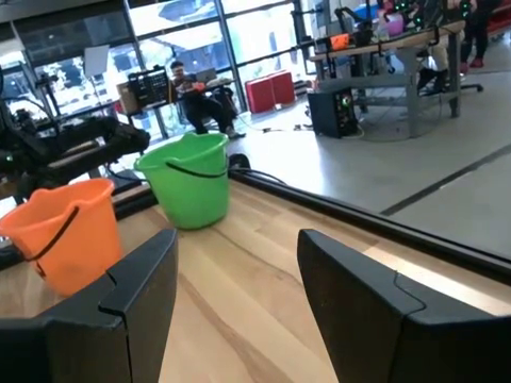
In image coordinates, is the green basket at pixel column 182, row 168 located right or left of the orange basket at pixel column 60, row 228? -> right
On the screen, to get to the green basket at pixel column 182, row 168, which vertical direction does the orange basket at pixel column 60, row 228 need to take? -> up
Based on the photo, is the green basket at pixel column 182, row 168 narrow enough to grip with fingers that open to 10 inches? -> yep
